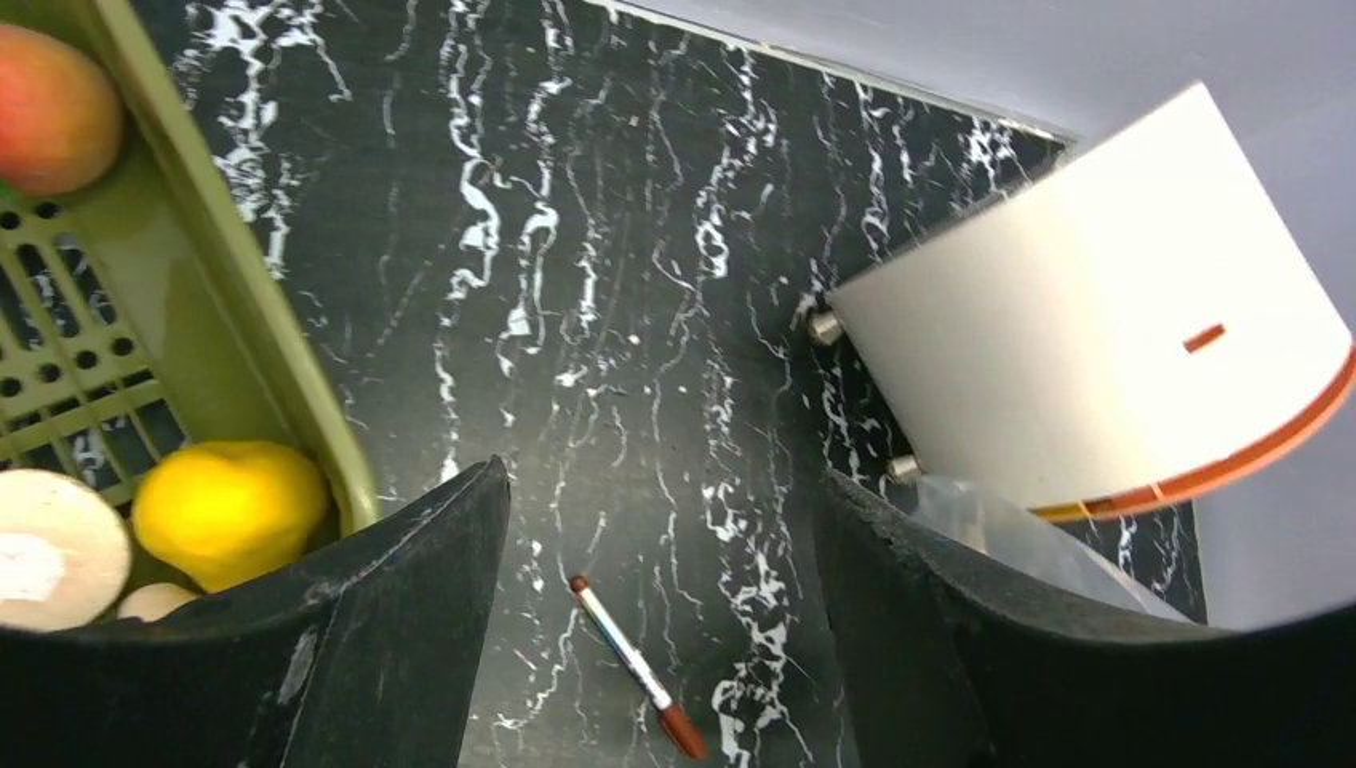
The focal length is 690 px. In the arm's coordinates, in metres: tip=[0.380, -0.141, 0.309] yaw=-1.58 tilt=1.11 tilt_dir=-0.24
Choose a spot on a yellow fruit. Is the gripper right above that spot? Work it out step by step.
Yellow fruit: pixel (224, 509)
Spot straight below the gripper: (462, 507)
Error right in the picture: about -0.110 m
Error up in the picture: about -0.004 m
Picture right, in the arm's axes = (cos(yaw), sin(yaw)) = (cos(-1.58), sin(-1.58)) = (-0.009, -1.000)
Picture up, in the arm's axes = (-sin(yaw), cos(yaw)) = (1.000, -0.009)
Move = error right * picture right + error up * picture up = -0.110 * (-0.009, -1.000) + (-0.004) * (1.000, -0.009) = (-0.003, 0.110) m
Target = tip + move = (0.380, -0.141) + (-0.003, 0.110) = (0.377, -0.031) m
Length of the move = sqrt((-0.003)^2 + 0.110^2) = 0.110 m
Lined up (within 0.02 m)? 0.110 >= 0.02, so no
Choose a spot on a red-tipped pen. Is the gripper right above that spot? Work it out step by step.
Red-tipped pen: pixel (637, 664)
Spot straight below the gripper: (462, 507)
Error right in the picture: about 0.110 m
Error up in the picture: about -0.096 m
Picture right, in the arm's axes = (cos(yaw), sin(yaw)) = (cos(-1.58), sin(-1.58)) = (-0.009, -1.000)
Picture up, in the arm's axes = (-sin(yaw), cos(yaw)) = (1.000, -0.009)
Move = error right * picture right + error up * picture up = 0.110 * (-0.009, -1.000) + (-0.096) * (1.000, -0.009) = (-0.097, -0.109) m
Target = tip + move = (0.380, -0.141) + (-0.097, -0.109) = (0.283, -0.250) m
Length of the move = sqrt((-0.097)^2 + (-0.109)^2) = 0.146 m
Lined up (within 0.02 m)? 0.146 >= 0.02, so no
